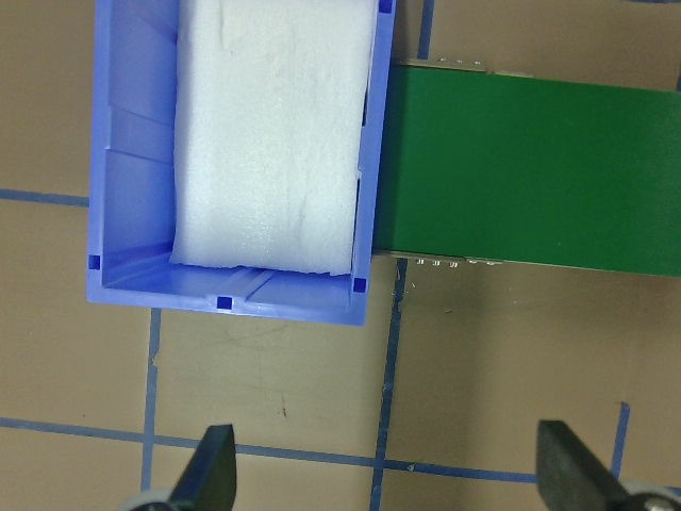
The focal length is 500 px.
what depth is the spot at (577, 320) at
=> 49.8 centimetres
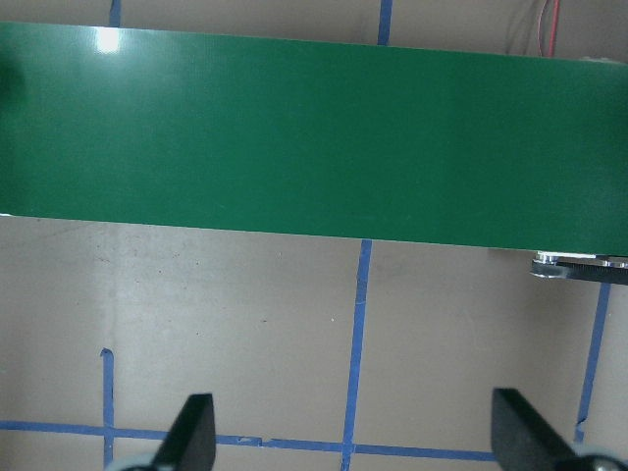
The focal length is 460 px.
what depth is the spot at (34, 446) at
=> 46.2 centimetres
